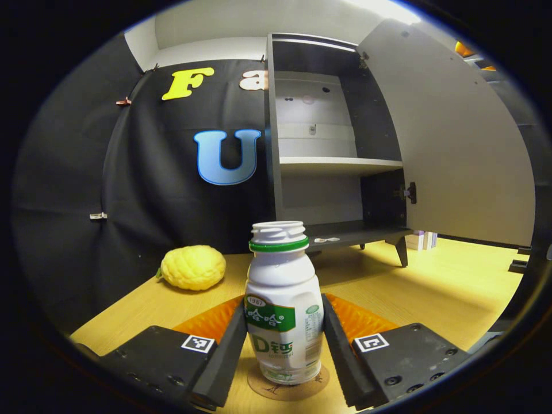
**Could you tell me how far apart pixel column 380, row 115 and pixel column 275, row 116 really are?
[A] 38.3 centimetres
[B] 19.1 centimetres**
[A] 38.3 centimetres

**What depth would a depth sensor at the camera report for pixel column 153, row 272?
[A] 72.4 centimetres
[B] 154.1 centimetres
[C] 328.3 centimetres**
[A] 72.4 centimetres

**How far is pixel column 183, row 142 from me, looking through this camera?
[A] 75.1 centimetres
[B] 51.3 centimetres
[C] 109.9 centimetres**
[A] 75.1 centimetres

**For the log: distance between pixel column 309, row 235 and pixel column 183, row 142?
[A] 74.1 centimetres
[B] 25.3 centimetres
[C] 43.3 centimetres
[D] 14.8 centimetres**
[A] 74.1 centimetres

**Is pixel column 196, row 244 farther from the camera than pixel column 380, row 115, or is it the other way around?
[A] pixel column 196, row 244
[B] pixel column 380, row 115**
[A] pixel column 196, row 244

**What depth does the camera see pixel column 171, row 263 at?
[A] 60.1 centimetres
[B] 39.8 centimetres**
[B] 39.8 centimetres

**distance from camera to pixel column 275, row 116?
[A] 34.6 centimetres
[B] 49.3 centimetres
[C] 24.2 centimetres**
[A] 34.6 centimetres

